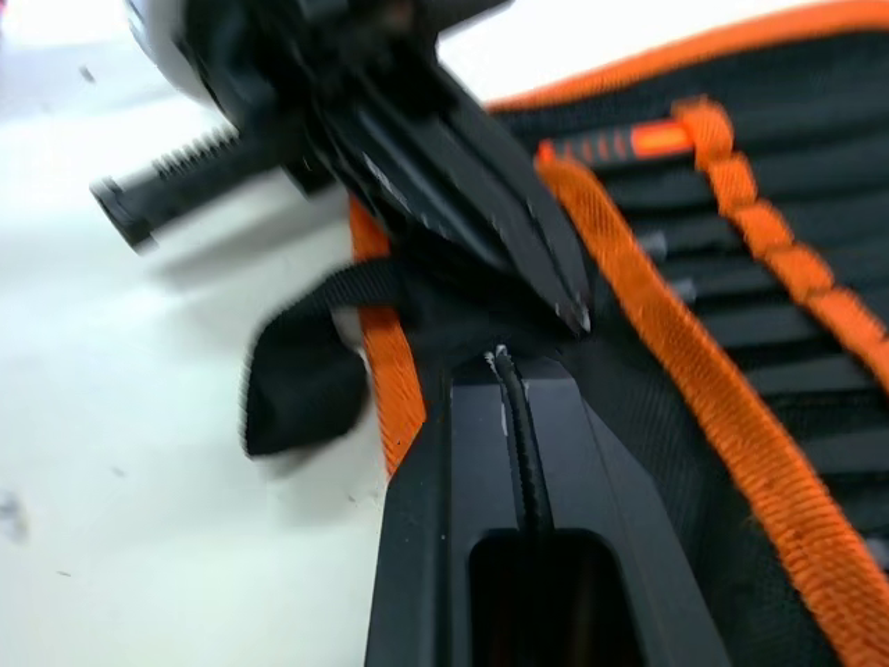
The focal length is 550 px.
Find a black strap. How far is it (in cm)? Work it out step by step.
Pixel: (307, 381)
Opposite edges: (261, 333), (365, 375)
Apparent span = √((365 − 261)² + (375 − 333)²) = 112 px
True span ≈ 2.2 cm
Depth = focal length × true span / apparent span = 550 × 2.2 / 112 = 10.8 cm
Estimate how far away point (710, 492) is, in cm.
9.1
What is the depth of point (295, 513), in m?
0.095
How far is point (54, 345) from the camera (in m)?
0.124
